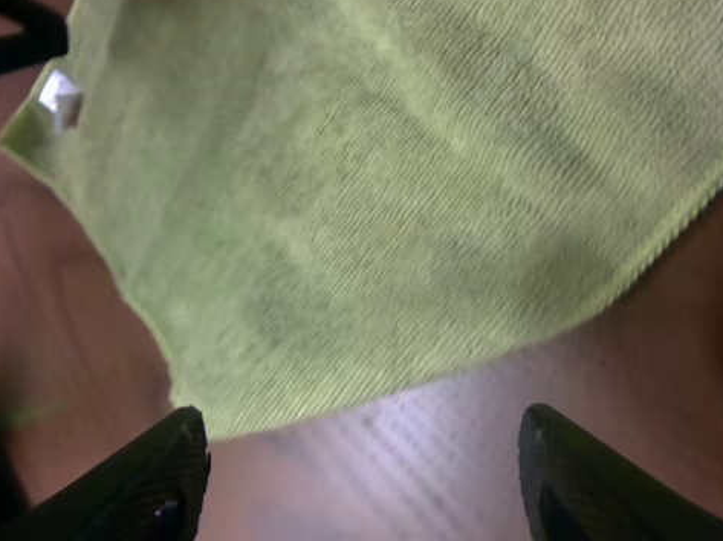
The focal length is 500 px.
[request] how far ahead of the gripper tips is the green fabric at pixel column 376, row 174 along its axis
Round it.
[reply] around 10 cm
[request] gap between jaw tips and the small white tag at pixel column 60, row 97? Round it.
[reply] around 30 cm
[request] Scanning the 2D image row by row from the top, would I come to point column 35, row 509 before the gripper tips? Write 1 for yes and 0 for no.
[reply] 0
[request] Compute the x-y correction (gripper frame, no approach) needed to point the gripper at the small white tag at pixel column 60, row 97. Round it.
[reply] left by 18 cm, then up by 4 cm
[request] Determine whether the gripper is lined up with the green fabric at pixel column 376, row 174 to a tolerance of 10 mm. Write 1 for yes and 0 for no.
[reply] 0
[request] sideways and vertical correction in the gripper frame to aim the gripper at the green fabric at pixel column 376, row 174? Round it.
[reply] right by 1 cm, then up by 3 cm
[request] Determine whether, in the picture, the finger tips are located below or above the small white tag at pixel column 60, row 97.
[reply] below
